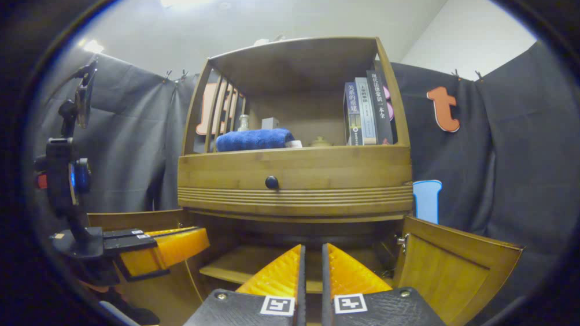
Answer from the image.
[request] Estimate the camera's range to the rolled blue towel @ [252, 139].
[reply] Approximately 38.9 cm.
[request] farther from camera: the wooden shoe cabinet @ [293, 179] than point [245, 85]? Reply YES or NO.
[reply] NO
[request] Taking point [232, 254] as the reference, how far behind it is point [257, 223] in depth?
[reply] 13.8 cm behind.
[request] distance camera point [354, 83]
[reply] Close to 49.7 cm.
